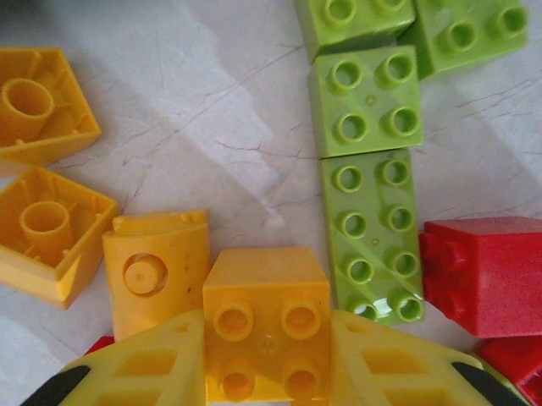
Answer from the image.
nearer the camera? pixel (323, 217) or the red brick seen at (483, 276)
The red brick seen at (483, 276).
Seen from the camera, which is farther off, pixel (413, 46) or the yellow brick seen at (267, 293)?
Pixel (413, 46).
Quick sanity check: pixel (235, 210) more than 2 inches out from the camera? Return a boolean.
True
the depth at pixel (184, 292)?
3.9 inches.
